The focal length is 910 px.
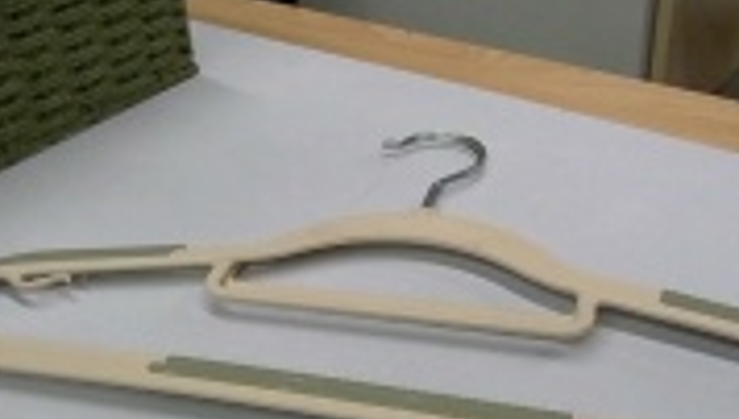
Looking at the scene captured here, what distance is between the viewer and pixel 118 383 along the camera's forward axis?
12.94 inches

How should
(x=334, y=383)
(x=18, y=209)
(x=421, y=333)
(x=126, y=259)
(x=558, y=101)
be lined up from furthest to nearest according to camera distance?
(x=558, y=101) > (x=18, y=209) > (x=126, y=259) > (x=421, y=333) > (x=334, y=383)

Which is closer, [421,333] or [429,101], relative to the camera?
[421,333]

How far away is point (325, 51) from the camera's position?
0.64 m

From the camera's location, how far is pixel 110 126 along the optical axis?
1.712 feet

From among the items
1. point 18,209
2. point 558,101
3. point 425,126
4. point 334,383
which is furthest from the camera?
point 558,101

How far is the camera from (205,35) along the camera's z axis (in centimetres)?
63.3

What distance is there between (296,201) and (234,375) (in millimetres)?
129

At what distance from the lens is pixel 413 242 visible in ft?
1.30

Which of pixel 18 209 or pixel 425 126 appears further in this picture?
pixel 425 126

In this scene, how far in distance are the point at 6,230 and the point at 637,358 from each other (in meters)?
0.30

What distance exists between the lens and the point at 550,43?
167.2 cm

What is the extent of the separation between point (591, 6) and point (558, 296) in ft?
4.35

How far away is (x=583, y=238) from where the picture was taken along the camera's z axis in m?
0.40

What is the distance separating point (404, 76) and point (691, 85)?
1302 mm

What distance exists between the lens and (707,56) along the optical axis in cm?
173.5

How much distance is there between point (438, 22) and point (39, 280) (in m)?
1.47

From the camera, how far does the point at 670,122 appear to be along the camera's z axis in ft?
1.71

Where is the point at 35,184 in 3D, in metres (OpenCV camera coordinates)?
(-0.177, -0.013, 0.470)

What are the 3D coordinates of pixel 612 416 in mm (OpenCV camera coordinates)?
(81, 70, 303)

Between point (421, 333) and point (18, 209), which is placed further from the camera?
point (18, 209)

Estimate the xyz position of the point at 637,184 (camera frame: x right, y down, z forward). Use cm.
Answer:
(12.3, -1.0, 42.8)

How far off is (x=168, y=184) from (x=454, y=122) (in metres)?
0.16
